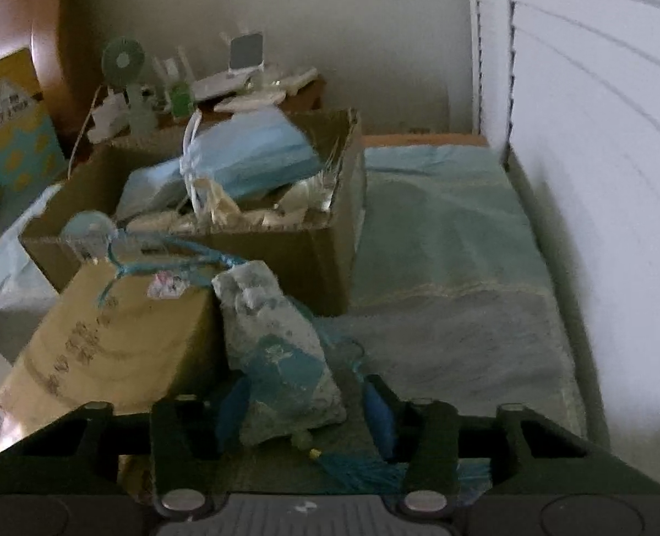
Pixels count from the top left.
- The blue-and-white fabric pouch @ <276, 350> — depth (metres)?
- Depth: 0.163 metres.
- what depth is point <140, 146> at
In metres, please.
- It's about 0.319 metres away.
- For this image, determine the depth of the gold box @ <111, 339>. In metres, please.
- Roughly 0.150 metres from the viewpoint.
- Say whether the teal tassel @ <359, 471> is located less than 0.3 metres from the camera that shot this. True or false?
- True
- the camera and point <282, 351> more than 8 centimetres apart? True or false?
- True
